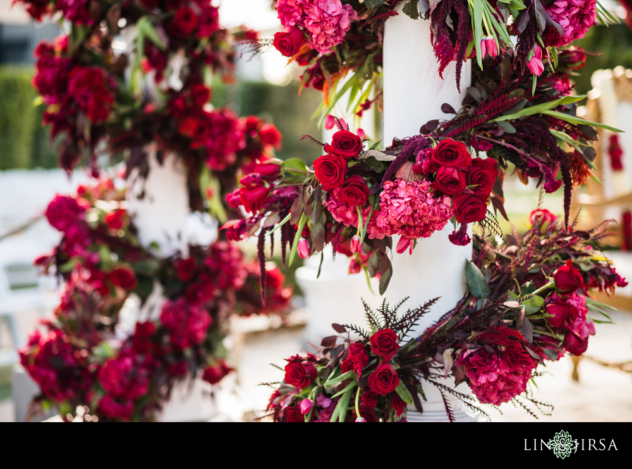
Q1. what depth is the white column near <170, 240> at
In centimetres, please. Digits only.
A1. 216.4

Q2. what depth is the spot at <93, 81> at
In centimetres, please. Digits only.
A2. 192.9

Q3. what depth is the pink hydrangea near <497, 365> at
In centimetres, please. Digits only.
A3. 114.4

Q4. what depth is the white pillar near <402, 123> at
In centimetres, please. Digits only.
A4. 130.3

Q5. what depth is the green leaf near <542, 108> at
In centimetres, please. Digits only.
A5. 120.3

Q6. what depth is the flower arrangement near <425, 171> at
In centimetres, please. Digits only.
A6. 110.2

